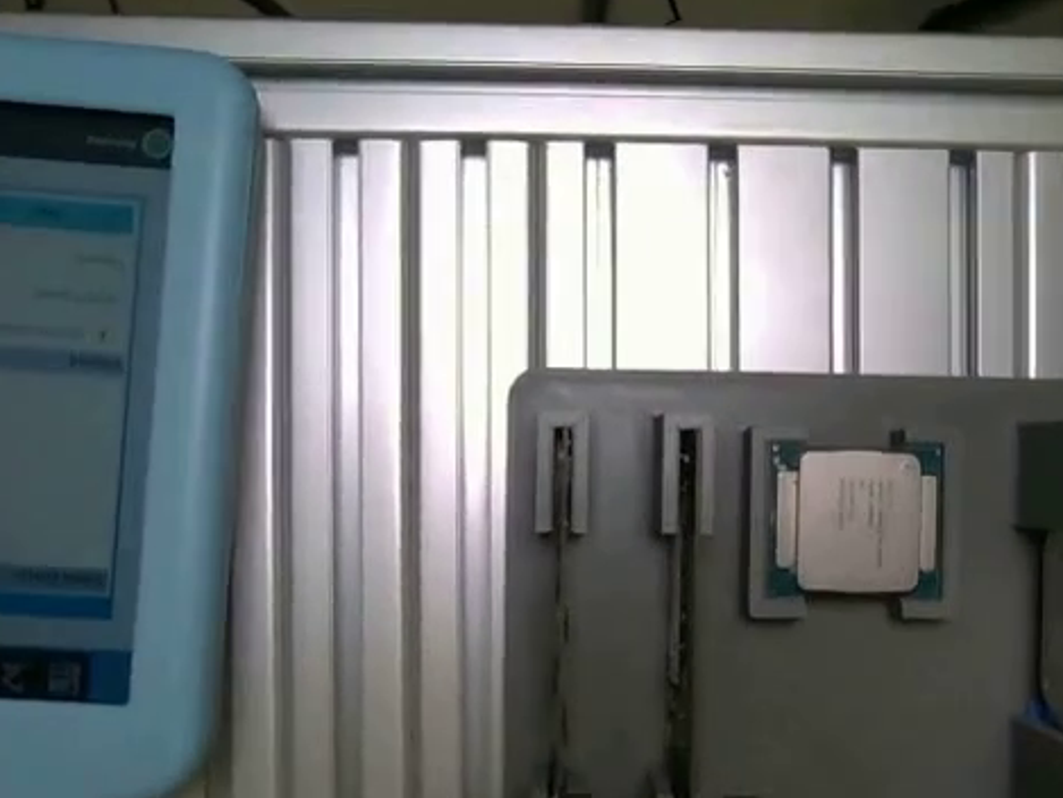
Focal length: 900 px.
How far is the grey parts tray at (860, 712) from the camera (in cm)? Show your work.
True size ≈ 16.6 cm
Opposite edges: (506, 684), (1029, 693)
Size in pixels = √((1029 − 506)² + (693 − 684)²) = 523 px
Depth = focal length × true size / size in pixels = 900 × 16.6 / 523 = 28.6 cm
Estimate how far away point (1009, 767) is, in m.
0.282
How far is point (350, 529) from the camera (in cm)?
28.2
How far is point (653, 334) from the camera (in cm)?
28.5
